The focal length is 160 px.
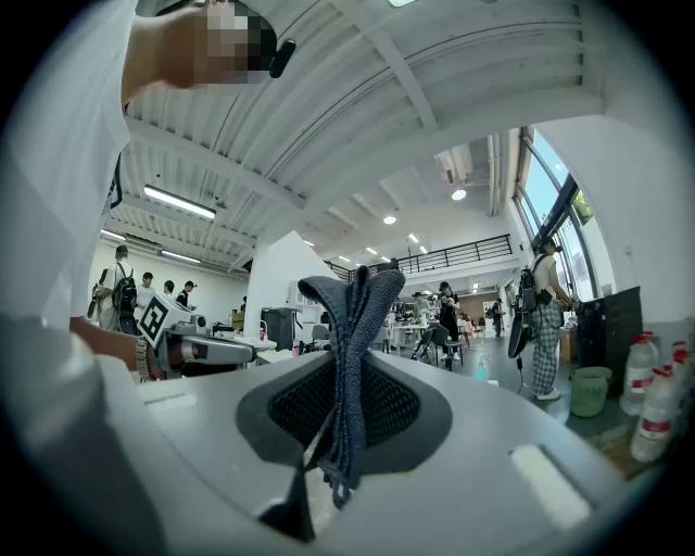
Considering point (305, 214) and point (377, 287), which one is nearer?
point (377, 287)

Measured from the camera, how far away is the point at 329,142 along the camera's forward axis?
4.833 ft

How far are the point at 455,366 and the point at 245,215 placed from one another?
15.544 feet

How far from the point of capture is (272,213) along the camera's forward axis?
267.9cm

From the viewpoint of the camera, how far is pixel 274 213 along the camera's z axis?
2679 millimetres

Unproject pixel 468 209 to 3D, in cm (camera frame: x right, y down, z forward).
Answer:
(487.5, -258.6, 555.3)

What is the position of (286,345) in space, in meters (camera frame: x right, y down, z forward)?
(-1.185, 1.395, 2.862)

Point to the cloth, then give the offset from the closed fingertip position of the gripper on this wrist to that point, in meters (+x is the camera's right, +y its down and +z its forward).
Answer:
[354, 338], offset (0.011, -0.013, -0.010)

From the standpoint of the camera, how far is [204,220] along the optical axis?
106.10 inches

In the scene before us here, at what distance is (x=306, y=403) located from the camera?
0.07 metres

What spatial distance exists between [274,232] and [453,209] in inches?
266.81

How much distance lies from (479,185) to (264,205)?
6.48m

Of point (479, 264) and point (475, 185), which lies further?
point (479, 264)

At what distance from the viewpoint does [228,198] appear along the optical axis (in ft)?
7.12

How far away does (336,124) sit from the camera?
4.172 ft

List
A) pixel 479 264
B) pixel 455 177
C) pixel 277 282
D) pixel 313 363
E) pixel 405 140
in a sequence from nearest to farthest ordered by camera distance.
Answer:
pixel 313 363, pixel 405 140, pixel 277 282, pixel 455 177, pixel 479 264

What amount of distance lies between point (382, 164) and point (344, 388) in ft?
6.33

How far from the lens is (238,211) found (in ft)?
8.30
